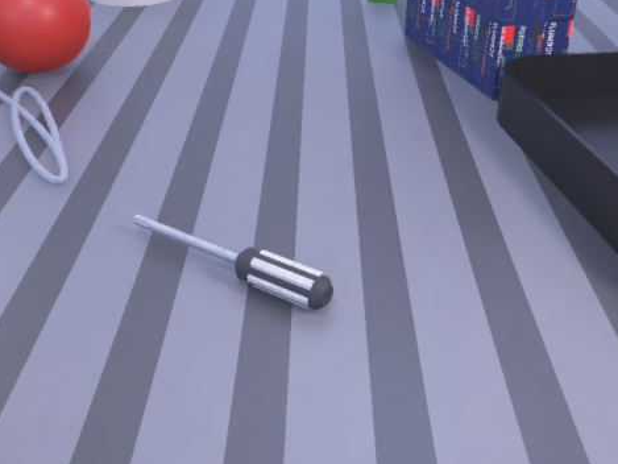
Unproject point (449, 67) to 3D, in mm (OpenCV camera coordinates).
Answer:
(107, -124, 582)

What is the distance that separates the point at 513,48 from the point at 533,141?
0.095 metres

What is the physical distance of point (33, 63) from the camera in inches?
21.27

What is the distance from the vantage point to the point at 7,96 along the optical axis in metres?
0.514

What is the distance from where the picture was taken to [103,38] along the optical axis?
637mm

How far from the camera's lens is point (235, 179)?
429 mm

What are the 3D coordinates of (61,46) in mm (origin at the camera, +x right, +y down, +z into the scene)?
(-175, -131, 539)

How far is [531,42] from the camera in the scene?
20.34 inches

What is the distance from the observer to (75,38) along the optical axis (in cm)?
54.5

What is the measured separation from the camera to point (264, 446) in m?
0.266

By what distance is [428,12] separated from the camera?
602 mm

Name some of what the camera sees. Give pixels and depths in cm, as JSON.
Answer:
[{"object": "screwdriver", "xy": [260, 269], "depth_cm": 33.2}]

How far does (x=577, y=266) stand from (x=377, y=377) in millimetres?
125
